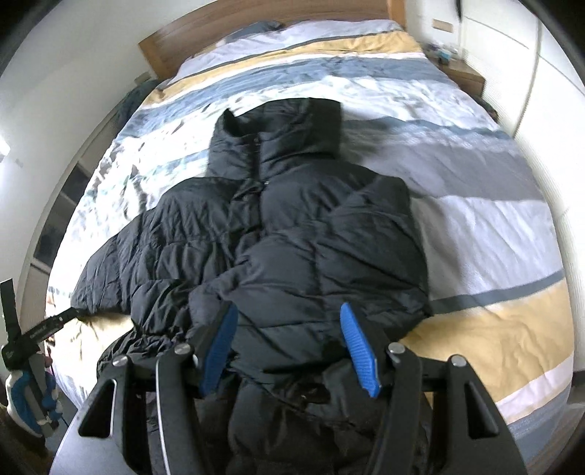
Prompt: how far away is the surface at [287, 261] from the camera in this shot
Response: Looks like 264 mm.

Prompt: Can you tell if the surface at [99, 285] is more than 600 mm away from the camera? Write 1 for yes and 0 for no.
Response: 0

Prompt: Which one is deeper in the image, the surface at [198, 314] or the surface at [289, 156]?
Response: The surface at [289, 156], it's more distant.

Prompt: depth check: the surface at [162, 338] vs the surface at [214, 103], which is farther
Response: Farther: the surface at [214, 103]

Prompt: Give me the depth of the surface at [262, 398].
Response: It's 218 mm away.

Prompt: Quick check: how far is the surface at [287, 261] from the surface at [99, 285]?
Response: It's about 456 mm.

